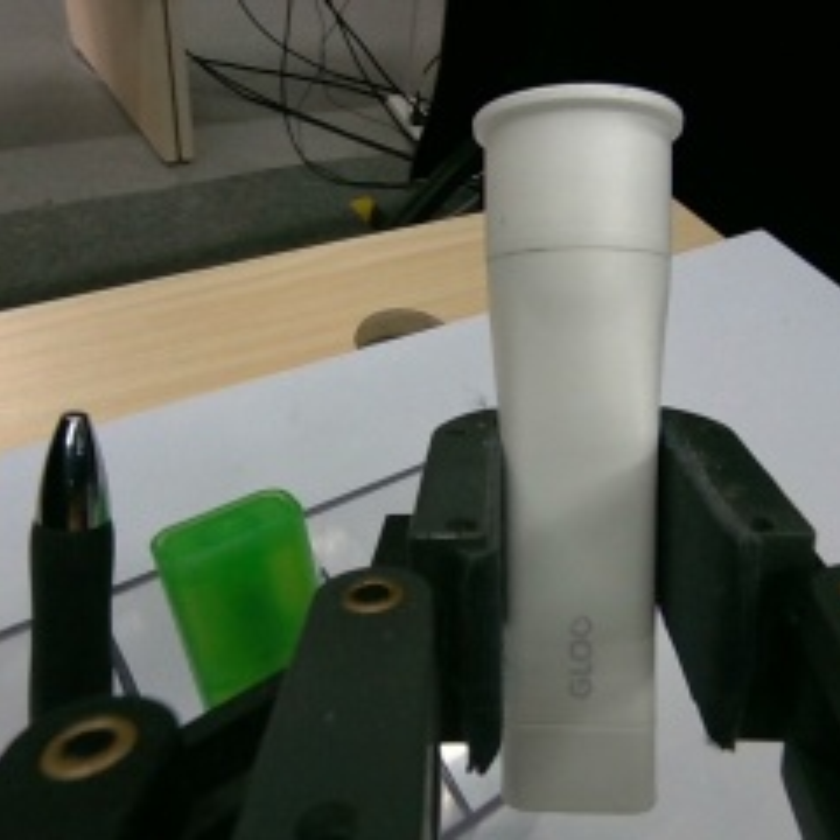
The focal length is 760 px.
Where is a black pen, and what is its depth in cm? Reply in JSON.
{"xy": [71, 561], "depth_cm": 11.0}
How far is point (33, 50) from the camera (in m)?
1.763
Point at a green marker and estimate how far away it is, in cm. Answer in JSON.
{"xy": [236, 586], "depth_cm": 12.5}
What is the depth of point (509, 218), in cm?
8.3
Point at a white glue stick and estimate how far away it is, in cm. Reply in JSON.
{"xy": [579, 435], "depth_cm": 8.3}
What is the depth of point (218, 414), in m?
0.287
